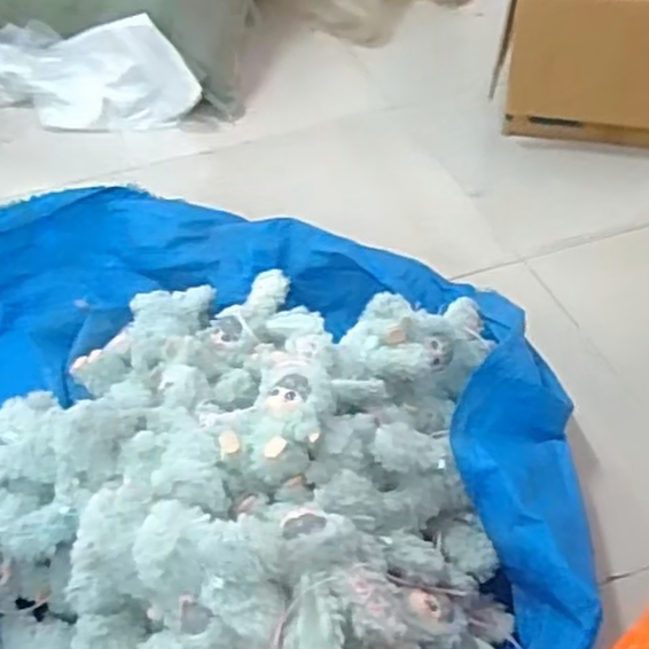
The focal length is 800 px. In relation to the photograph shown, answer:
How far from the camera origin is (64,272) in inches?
54.93

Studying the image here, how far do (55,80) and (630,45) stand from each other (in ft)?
3.92

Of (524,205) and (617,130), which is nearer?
(617,130)

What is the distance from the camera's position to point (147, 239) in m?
1.44

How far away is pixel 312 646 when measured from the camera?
0.72m

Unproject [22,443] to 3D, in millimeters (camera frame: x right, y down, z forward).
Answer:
(-376, 150, 993)

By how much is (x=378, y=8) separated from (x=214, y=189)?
0.66 meters

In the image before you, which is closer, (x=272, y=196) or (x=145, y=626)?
(x=145, y=626)

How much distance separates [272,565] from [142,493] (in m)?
0.17

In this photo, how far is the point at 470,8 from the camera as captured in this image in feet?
6.91

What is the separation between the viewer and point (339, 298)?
1.32 meters

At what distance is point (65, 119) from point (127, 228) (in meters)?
0.55

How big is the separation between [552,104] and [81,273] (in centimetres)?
94.1

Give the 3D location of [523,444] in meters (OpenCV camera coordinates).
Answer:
(0.244, 0.148, 0.968)

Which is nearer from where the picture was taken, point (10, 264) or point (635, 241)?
point (10, 264)

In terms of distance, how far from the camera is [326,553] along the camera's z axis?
772 millimetres

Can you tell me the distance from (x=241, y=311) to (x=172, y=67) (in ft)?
2.47

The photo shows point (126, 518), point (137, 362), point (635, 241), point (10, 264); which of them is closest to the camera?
point (126, 518)

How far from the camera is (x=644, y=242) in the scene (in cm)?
158.9

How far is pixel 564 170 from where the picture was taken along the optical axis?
1719mm

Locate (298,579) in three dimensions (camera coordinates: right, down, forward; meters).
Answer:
(-0.025, 0.250, 0.763)

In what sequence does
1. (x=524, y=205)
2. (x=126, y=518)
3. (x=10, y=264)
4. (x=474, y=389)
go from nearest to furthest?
(x=126, y=518) → (x=474, y=389) → (x=10, y=264) → (x=524, y=205)

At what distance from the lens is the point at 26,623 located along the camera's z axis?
0.90 m
